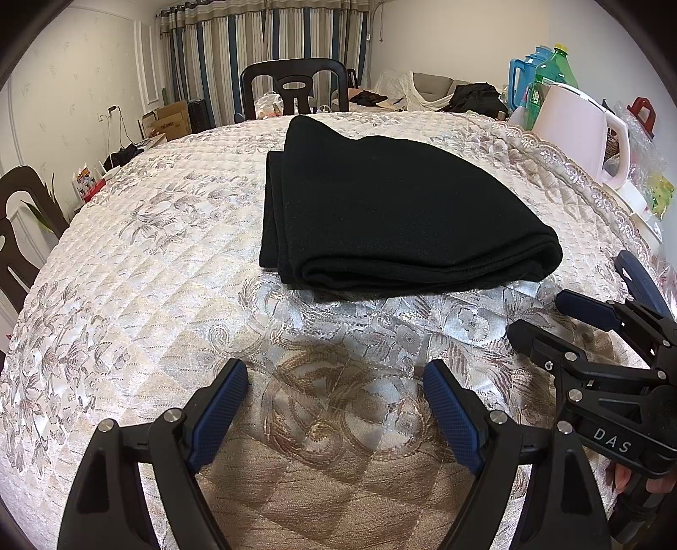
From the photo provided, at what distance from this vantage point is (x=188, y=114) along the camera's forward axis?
97.94 inches

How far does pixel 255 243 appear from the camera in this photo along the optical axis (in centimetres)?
18.6

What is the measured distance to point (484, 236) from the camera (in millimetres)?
143

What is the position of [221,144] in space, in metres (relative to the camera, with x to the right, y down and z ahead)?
(-0.199, -0.262, 0.379)

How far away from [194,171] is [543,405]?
1.422ft

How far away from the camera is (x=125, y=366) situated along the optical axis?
4.52 inches

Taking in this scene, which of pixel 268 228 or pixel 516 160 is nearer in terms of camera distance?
pixel 268 228

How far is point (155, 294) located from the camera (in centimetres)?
15.2

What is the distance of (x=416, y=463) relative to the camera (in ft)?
0.302

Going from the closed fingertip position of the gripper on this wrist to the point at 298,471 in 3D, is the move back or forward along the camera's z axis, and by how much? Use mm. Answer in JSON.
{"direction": "back", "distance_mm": 40}

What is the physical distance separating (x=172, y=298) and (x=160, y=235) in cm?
9.1

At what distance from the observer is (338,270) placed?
13.7 cm

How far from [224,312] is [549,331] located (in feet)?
0.703

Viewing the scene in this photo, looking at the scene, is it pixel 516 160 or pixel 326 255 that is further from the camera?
pixel 516 160

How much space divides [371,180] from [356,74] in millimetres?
4337

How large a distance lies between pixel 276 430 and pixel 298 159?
0.683 ft

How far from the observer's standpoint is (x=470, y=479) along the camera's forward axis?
8.3 centimetres

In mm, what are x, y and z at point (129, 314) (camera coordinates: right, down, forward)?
(-141, 15, 140)

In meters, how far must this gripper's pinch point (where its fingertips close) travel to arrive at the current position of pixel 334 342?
0.009

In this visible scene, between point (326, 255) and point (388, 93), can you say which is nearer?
point (326, 255)

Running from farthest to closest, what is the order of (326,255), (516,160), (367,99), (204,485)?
1. (367,99)
2. (516,160)
3. (326,255)
4. (204,485)

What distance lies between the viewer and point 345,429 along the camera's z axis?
0.104 metres

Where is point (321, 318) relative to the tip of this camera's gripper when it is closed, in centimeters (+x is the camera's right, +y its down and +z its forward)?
(-0.7, -2.0, 1.3)

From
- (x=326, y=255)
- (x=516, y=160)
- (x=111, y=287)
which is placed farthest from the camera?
(x=516, y=160)

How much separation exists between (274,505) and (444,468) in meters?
0.075

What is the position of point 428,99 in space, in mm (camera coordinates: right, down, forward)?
(953, -1951, 1986)

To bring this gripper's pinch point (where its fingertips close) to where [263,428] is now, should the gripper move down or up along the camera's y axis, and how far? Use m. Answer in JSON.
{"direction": "down", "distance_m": 0.026}
